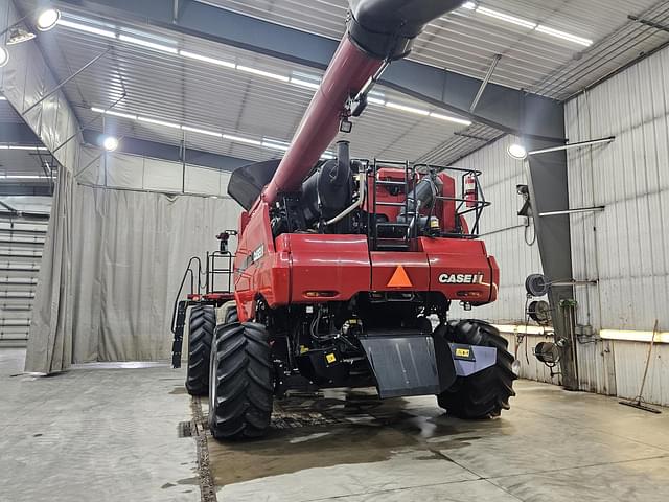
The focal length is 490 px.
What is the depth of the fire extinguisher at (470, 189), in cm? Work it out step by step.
Edge pixels: (470, 174), (471, 208)
Physical size ≈ 36.2 cm
Size in the image = √((471 - 470)² + (208 - 174)²) = 34 px
Distance from the camera = focal length × physical size / size in the image = 490 × 36.2 / 34 = 521.7 cm
